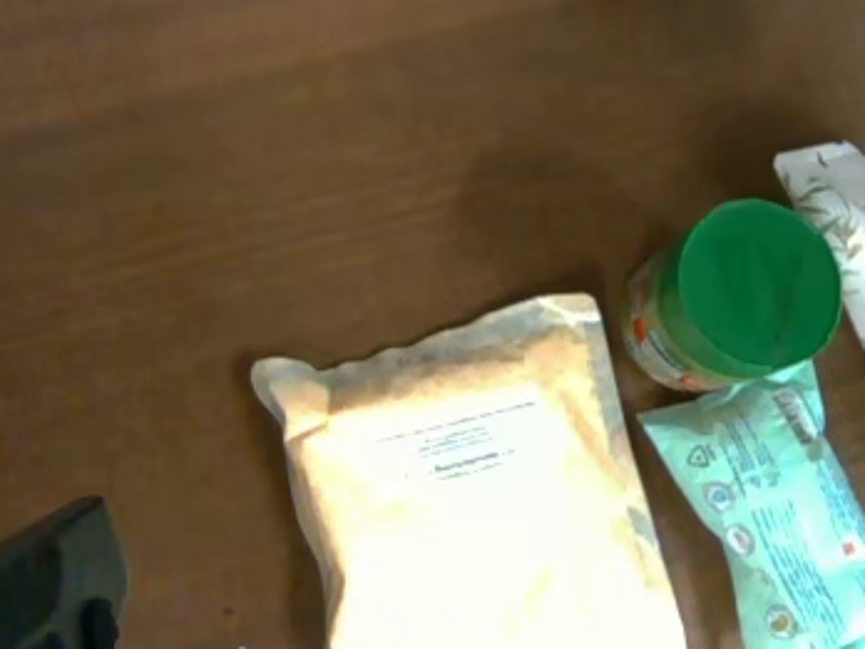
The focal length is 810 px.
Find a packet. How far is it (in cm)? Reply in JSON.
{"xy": [466, 483], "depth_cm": 32.4}
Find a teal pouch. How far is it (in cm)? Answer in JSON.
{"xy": [826, 602], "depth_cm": 32.1}
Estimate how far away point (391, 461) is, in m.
0.32
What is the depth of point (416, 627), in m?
0.31
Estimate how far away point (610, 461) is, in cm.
34.3
